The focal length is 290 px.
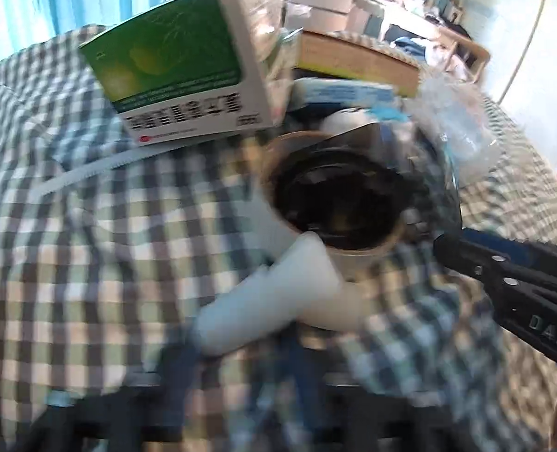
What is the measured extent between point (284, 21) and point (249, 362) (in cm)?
170.3

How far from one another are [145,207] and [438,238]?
6.57 inches

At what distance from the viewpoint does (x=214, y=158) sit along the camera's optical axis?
17.4 centimetres

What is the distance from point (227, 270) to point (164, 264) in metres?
0.031

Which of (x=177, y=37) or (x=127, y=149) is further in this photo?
(x=127, y=149)

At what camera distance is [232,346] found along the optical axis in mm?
100

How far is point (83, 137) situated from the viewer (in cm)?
15.9

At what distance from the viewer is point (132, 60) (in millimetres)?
109

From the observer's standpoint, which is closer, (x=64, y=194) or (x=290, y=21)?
(x=64, y=194)

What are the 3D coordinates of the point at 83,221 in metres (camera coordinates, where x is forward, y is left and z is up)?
(0.126, 0.102, 0.005)

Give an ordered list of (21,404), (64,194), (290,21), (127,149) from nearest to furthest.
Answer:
(21,404), (64,194), (127,149), (290,21)

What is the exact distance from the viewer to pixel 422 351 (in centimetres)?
12.5

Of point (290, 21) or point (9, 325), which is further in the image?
point (290, 21)

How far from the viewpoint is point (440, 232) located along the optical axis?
17.9 centimetres

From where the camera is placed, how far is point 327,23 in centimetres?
137.7

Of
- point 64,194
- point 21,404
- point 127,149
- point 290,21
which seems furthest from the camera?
point 290,21

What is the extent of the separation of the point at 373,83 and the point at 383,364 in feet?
0.599

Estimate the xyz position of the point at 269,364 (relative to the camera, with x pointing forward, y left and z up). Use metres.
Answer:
(0.107, 0.002, -0.056)

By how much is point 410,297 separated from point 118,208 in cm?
17.1

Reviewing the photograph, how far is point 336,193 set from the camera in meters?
0.120

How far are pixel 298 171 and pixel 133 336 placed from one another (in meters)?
0.100

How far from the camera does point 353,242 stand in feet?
0.406

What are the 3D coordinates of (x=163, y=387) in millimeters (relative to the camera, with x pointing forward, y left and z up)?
(72, 34, -50)
